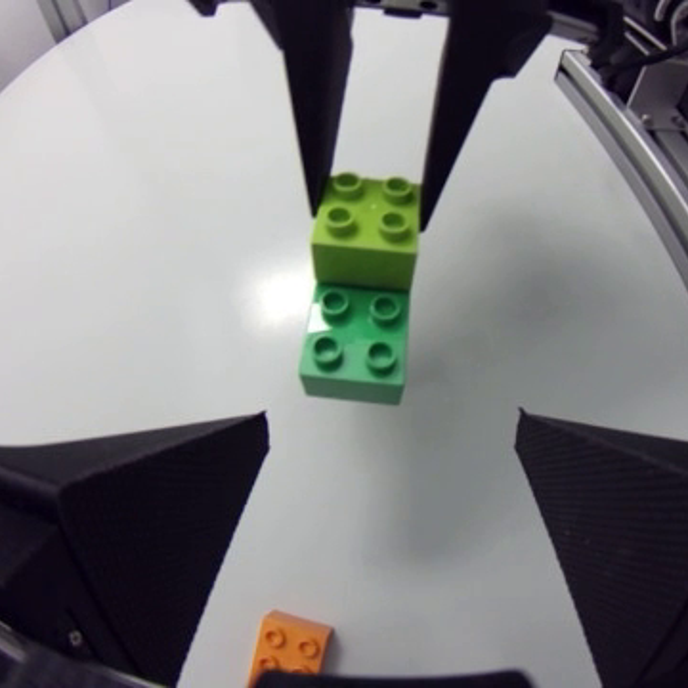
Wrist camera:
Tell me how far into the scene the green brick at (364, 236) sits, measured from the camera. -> 125 millimetres.
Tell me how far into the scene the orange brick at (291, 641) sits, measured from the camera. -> 153 millimetres.
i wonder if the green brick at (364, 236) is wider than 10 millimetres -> Yep.
